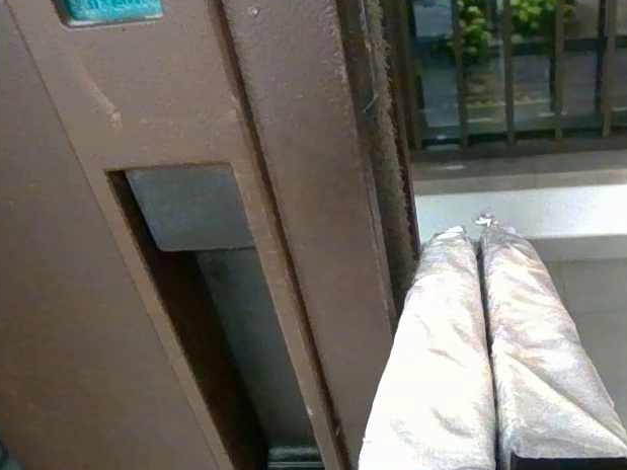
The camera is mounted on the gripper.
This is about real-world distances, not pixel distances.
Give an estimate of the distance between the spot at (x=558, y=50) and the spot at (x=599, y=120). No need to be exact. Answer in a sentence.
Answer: They're about 0.2 m apart.
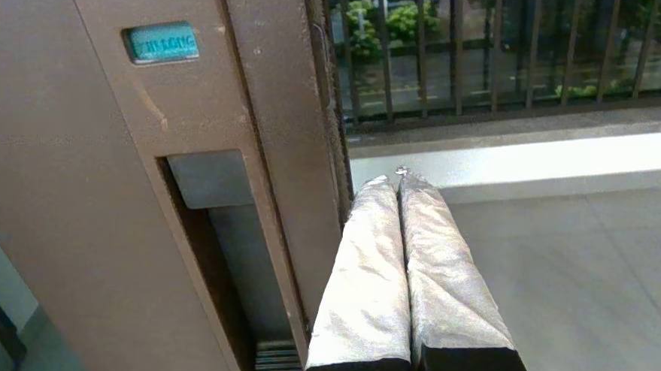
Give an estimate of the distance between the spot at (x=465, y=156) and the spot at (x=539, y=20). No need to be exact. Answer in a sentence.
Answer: They're about 0.5 m apart.
